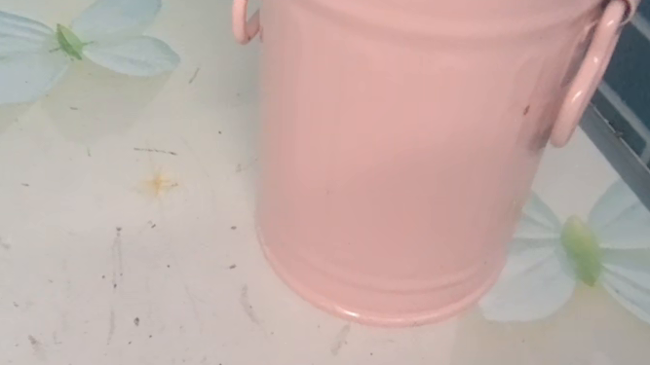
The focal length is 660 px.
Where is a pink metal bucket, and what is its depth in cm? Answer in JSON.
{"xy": [438, 57], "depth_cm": 15.0}
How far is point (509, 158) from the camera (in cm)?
18.1
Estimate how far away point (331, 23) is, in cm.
15.7
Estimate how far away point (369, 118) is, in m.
0.17
